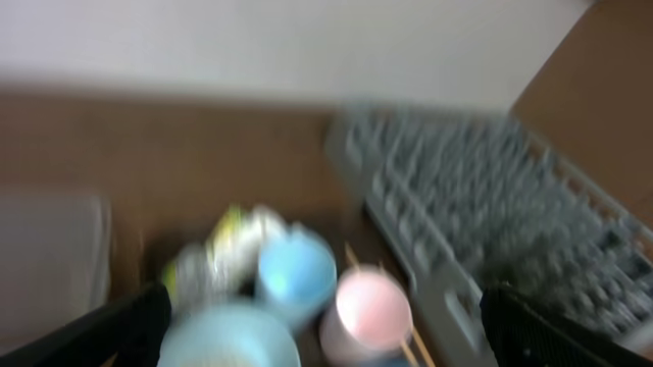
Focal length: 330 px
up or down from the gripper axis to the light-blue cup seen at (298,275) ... down
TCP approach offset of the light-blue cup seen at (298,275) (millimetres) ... 203
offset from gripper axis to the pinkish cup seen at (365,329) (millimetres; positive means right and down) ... (36, 193)
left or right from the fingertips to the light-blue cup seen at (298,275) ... left
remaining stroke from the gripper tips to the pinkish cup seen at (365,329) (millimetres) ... 152
